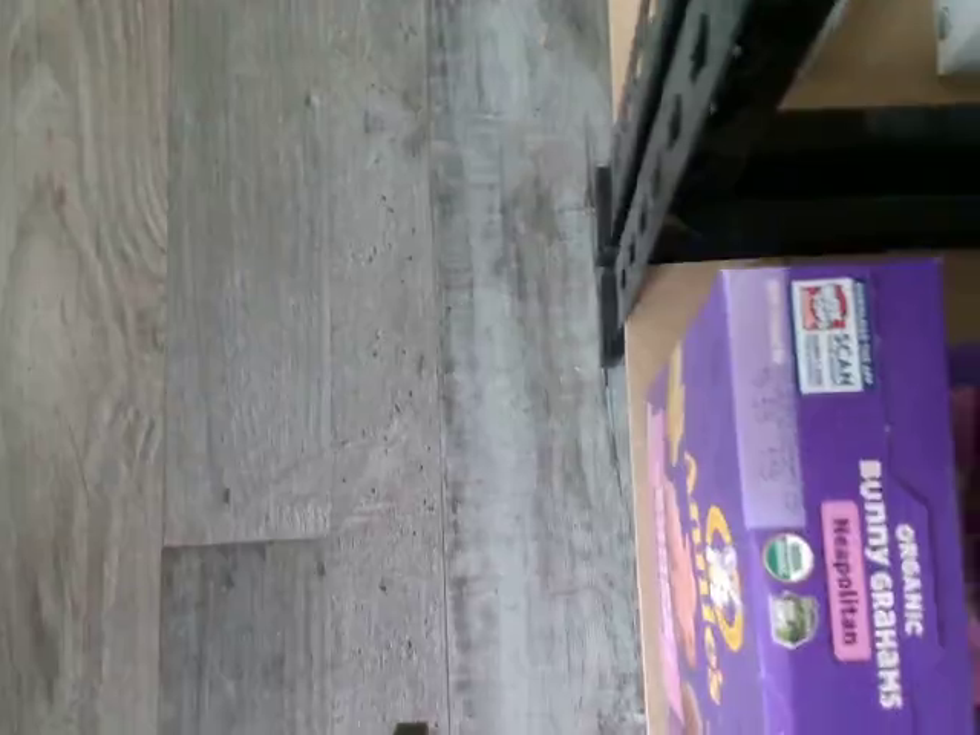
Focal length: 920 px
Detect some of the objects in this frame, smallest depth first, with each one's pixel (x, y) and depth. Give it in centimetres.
- purple cracker box: [801, 452], 19.6 cm
- black metal shelf: [706, 164], 33.2 cm

